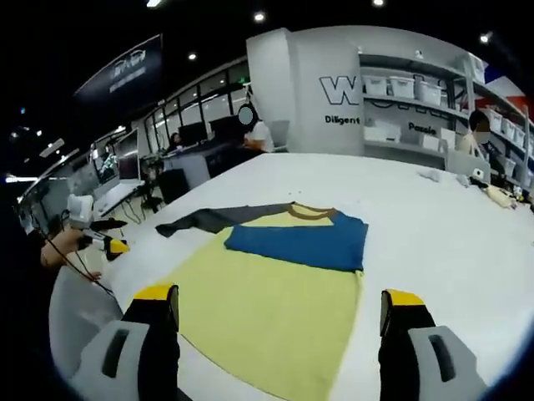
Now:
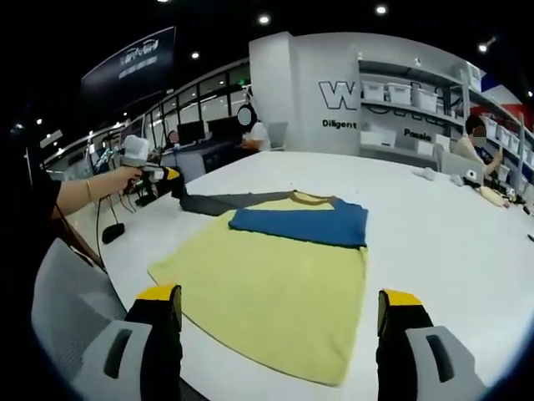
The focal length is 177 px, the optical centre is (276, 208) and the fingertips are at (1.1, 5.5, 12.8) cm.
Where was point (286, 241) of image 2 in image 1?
[282, 263]
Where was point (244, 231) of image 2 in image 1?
[240, 252]
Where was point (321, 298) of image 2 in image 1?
[311, 327]
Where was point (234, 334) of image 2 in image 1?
[227, 357]
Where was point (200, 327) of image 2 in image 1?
[196, 348]
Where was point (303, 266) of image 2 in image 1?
[297, 291]
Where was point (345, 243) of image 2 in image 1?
[340, 266]
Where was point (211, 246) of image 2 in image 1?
[208, 268]
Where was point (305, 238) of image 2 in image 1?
[301, 260]
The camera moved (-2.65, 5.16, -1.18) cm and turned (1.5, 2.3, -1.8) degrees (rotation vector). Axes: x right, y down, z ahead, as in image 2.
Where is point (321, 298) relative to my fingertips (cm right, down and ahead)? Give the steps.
In image 1: (311, 327)
Lens distortion: too large to triangulate
Estimated depth ~ 21.8 cm
Right of the camera ~ 6.3 cm
Down from the camera ~ 12.5 cm
From the fingertips = (right, down, depth) - fingertips = (6.3, 12.5, 21.8) - (1.1, 5.5, 12.8) = (5.2, 7.0, 9.0) cm
Is that point where the fingertips would close? no
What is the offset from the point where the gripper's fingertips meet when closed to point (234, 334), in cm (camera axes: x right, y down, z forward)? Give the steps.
In image 1: (227, 357)
Lens distortion: too large to triangulate
Estimated depth ~ 17.5 cm
Right of the camera ~ -5.2 cm
Down from the camera ~ 15.7 cm
From the fingertips = (right, down, depth) - fingertips = (-5.2, 15.7, 17.5) - (1.1, 5.5, 12.8) = (-6.3, 10.2, 4.7) cm
Is that point where the fingertips would close? no
